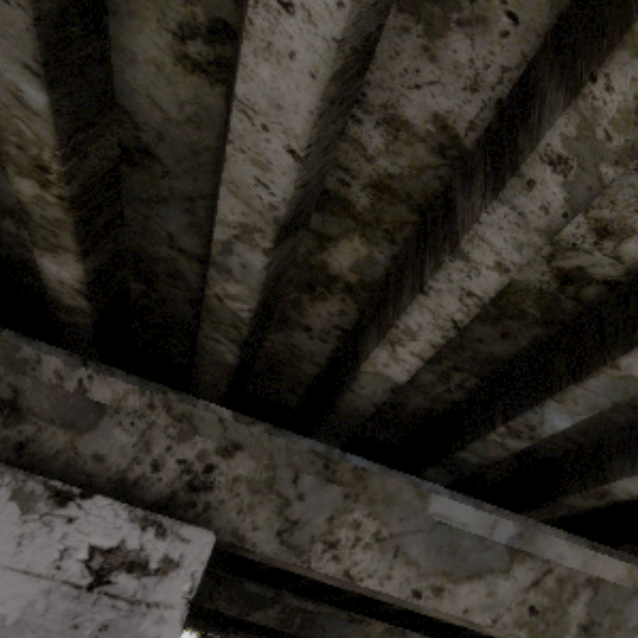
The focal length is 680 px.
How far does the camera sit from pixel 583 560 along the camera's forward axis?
2.51 metres

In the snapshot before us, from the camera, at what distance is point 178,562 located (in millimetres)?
2260

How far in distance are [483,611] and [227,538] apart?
1000 mm

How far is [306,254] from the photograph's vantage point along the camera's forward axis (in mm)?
2034

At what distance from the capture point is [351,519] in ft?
8.12

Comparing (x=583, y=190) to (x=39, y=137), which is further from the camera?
(x=39, y=137)

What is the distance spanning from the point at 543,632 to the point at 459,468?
70 cm

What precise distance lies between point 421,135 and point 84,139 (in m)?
0.81

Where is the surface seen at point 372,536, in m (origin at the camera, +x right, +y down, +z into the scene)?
(0.21, 0.81, 2.48)

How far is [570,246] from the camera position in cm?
160

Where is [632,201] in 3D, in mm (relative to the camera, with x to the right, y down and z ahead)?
(680, -250, 1403)

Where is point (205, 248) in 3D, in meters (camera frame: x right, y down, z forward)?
(-0.33, -0.21, 2.20)

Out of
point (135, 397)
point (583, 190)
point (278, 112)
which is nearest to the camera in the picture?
point (583, 190)

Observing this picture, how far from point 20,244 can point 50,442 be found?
0.72m

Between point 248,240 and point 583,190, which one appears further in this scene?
point 248,240

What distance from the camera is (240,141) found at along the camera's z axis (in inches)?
56.1

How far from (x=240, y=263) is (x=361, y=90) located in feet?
2.04

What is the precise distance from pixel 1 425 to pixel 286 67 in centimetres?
174

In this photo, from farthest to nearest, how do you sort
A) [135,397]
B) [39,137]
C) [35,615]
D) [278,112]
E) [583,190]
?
[135,397] > [35,615] > [39,137] > [278,112] > [583,190]

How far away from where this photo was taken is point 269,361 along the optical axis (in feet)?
9.32

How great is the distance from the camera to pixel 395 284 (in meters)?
1.89

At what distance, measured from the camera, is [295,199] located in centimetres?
158

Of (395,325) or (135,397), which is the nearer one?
(395,325)
